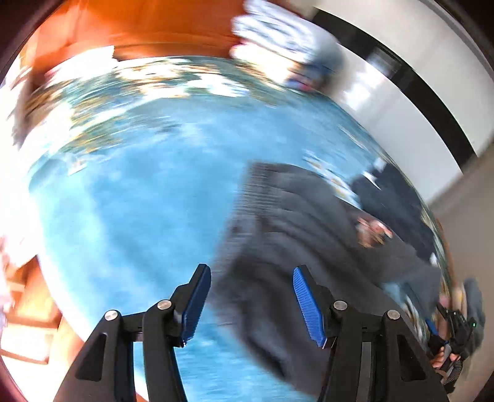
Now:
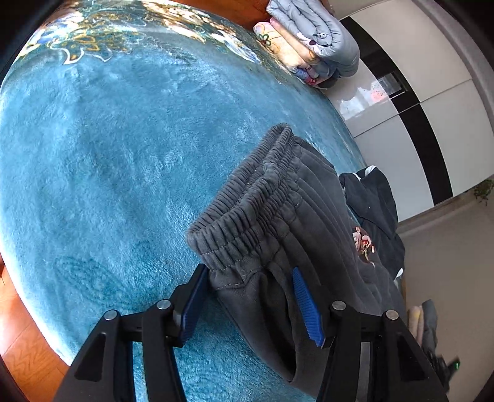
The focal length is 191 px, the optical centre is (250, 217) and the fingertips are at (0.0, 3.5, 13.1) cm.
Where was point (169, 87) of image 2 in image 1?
[165, 167]
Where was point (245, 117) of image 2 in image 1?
[238, 167]
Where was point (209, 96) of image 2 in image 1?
[201, 161]
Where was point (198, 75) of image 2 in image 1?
[188, 142]
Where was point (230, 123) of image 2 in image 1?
[224, 181]
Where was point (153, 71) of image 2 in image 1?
[147, 156]
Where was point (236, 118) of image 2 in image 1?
[230, 173]
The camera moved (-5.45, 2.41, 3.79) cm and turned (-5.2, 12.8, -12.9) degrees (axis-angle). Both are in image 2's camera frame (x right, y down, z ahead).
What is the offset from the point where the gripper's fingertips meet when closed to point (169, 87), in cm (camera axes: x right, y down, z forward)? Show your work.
In image 1: (165, 167)
Lens distortion: too large to triangulate
Depth by eye ≈ 15.6 cm
Right of the camera ≈ -8.6 cm
Down from the camera ≈ -13.9 cm
Offset = (right, down, depth) - fingertips = (-8.6, -13.9, 15.6) - (0.0, 3.5, 13.1) = (-8.6, -17.4, 2.5) cm
Is that point where the fingertips would close? no
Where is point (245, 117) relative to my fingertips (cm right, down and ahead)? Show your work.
In image 1: (238, 167)
Lens distortion: large, but it mostly cancels out here
Without the rotation = (238, 167) rotated by (5.2, -12.8, 12.9) degrees = (208, 139)
Parallax in x = 208 - 245 = -37 px
Pixels from centre = 208 - 250 = -42 px
Depth = (focal length × move right - pixels from centre × move ahead) / parallax = (191 × (-5.45) - (-42) × 3.79) / (-37) = (-1040.95 - (-159.18)) / (-37) = -881.77 / (-37) = 23.8 cm
Right of the camera ≈ -0.7 cm
Down from the camera ≈ -13.7 cm
Offset = (right, down, depth) - fingertips = (-0.7, -13.7, 23.8) - (0.0, 3.5, 13.1) = (-0.7, -17.2, 10.7) cm
Is that point where the fingertips would close? no
